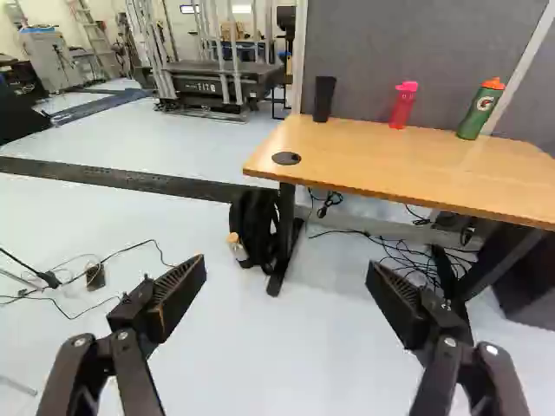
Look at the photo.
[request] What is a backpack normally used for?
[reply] It is used to carry belongings on a person's back.
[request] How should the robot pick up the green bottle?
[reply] Grip it gently around the body and keep it upright in case there is liquid inside.
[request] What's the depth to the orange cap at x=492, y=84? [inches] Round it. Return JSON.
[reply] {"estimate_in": 27}
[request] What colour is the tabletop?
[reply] Light wood brown
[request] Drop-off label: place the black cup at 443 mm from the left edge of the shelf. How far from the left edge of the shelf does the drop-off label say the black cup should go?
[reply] The label says it should go 443 mm from the left edge of the shelf.
